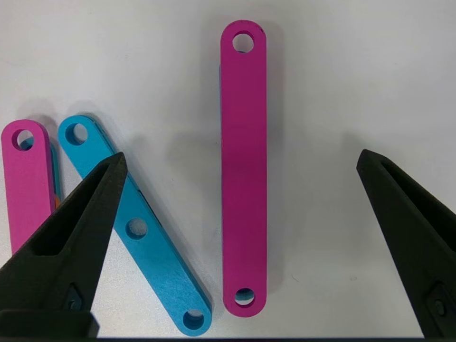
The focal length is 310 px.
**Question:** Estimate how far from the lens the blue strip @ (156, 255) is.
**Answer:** ~5.6 inches.

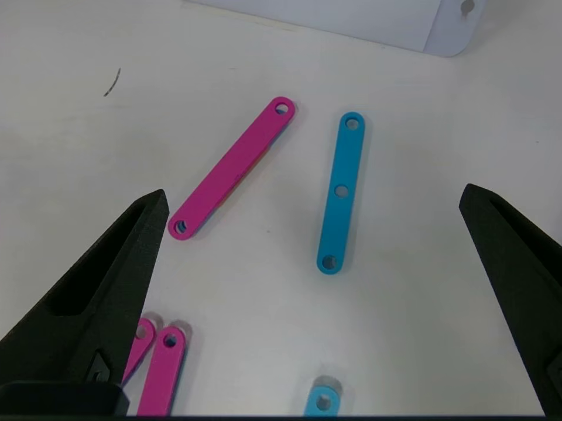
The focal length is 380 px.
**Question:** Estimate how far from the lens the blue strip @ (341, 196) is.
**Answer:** ~10.5 inches.

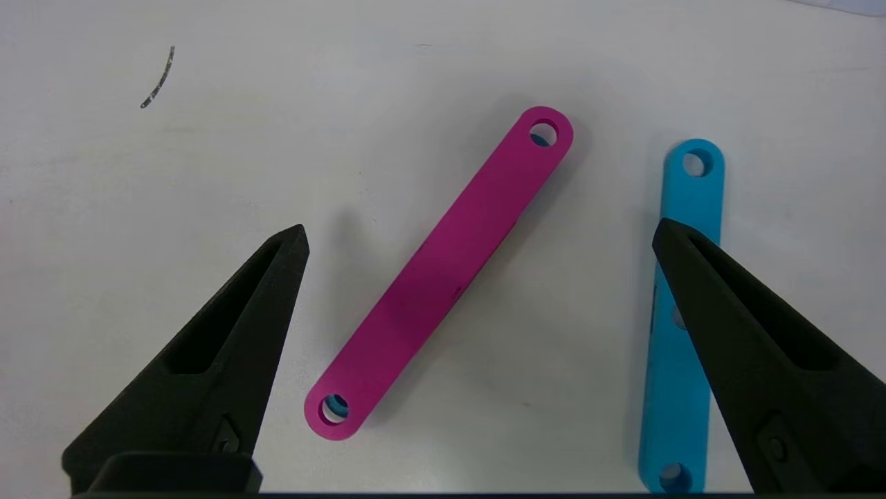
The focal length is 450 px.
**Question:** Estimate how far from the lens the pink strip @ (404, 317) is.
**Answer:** ~5.6 inches.

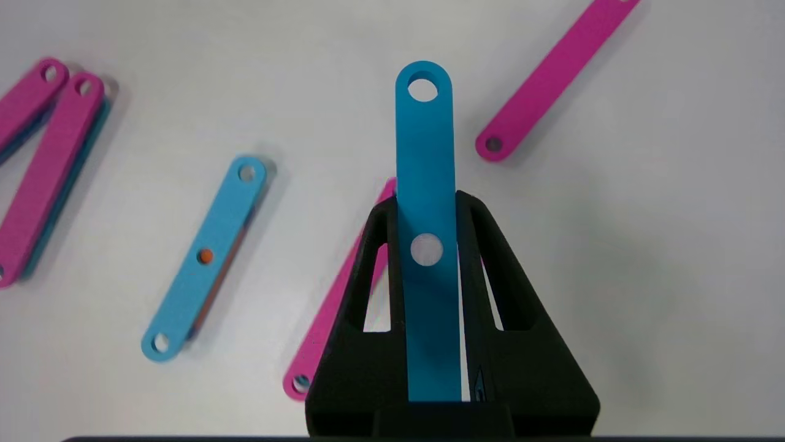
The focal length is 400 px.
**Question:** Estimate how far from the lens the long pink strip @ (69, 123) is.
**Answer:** ~8.7 inches.

